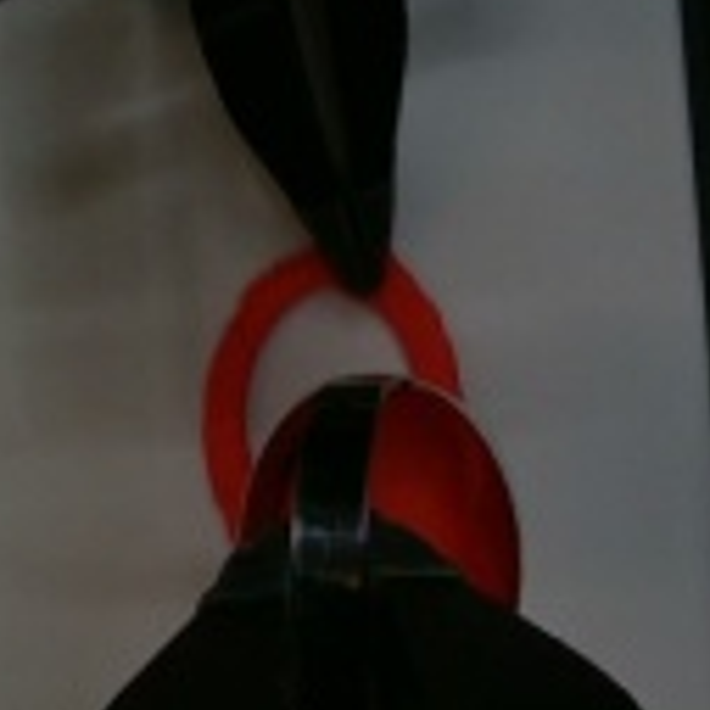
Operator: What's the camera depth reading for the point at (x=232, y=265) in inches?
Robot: 10.5
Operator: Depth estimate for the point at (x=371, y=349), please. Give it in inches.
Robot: 10.3
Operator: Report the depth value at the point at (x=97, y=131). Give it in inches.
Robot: 10.8
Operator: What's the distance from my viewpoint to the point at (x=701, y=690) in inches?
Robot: 9.7
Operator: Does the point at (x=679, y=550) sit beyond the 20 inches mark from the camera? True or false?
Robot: false
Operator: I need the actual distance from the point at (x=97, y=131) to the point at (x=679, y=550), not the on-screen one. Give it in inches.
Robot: 7.8
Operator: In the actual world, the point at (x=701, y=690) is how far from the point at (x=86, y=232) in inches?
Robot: 8.2
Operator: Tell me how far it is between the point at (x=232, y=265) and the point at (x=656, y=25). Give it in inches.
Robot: 5.2
